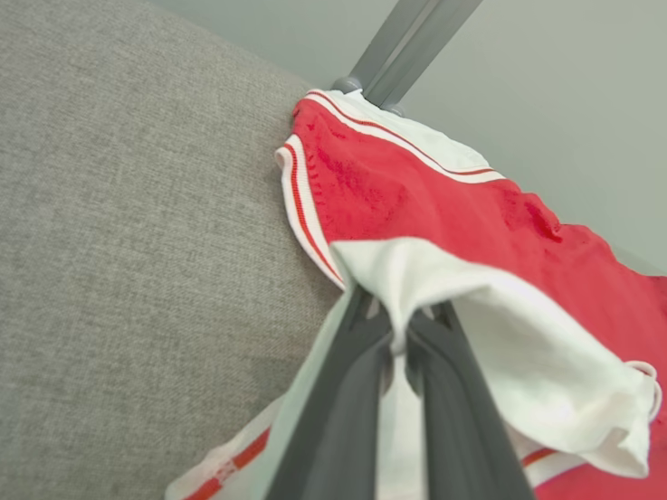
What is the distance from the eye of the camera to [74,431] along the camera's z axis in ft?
0.368

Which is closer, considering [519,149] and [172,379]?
[172,379]

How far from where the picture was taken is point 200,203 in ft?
0.554

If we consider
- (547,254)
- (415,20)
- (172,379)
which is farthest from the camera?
(415,20)

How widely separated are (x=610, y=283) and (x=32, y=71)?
359 mm

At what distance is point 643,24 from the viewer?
1.657 feet

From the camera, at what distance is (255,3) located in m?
0.513

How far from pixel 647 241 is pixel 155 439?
1.030 m

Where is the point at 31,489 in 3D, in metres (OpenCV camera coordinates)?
(-0.066, 0.053, 0.103)

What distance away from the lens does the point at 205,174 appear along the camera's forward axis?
0.179m

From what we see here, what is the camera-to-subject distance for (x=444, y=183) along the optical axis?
26.2 centimetres

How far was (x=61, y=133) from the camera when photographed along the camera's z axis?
158 millimetres

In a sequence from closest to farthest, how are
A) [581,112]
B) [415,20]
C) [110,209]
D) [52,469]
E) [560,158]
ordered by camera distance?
[52,469], [110,209], [415,20], [581,112], [560,158]

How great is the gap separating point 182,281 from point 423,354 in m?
0.095

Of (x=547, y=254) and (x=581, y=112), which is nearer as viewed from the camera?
(x=547, y=254)

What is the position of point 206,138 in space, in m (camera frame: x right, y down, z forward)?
(-0.053, -0.047, 0.191)

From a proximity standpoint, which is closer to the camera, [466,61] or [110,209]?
[110,209]

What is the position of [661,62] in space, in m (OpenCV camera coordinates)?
(0.449, -0.259, 0.545)

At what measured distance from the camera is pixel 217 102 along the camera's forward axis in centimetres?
21.1

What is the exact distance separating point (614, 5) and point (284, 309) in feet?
1.914

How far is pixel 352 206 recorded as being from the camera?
0.641ft

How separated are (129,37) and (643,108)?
0.692 meters

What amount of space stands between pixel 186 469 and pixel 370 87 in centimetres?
56.0
